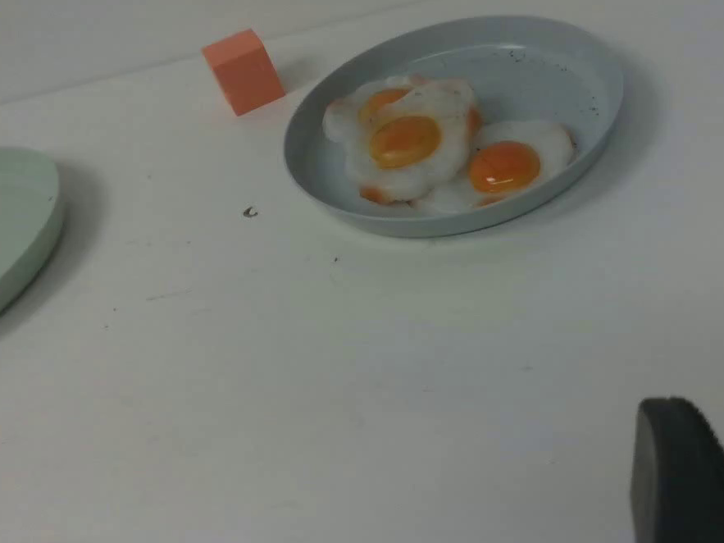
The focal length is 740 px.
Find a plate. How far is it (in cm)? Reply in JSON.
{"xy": [542, 70], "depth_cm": 44.0}
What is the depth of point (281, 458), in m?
0.288
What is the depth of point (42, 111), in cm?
55.7
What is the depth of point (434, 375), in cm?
30.0
